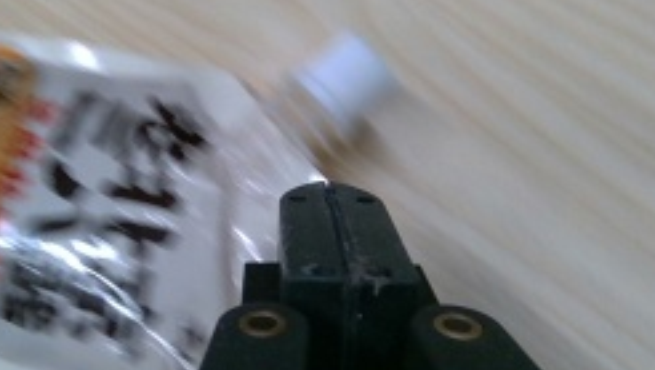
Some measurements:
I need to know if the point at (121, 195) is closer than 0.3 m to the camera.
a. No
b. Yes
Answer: b
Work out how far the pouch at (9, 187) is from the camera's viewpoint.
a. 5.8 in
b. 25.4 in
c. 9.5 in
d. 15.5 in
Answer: a
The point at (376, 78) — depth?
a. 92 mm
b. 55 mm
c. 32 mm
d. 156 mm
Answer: d
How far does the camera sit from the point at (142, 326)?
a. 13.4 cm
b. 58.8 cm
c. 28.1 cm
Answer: a
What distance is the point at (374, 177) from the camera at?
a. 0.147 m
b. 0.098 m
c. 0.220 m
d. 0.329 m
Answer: a
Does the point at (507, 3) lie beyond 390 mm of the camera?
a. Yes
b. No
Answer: b
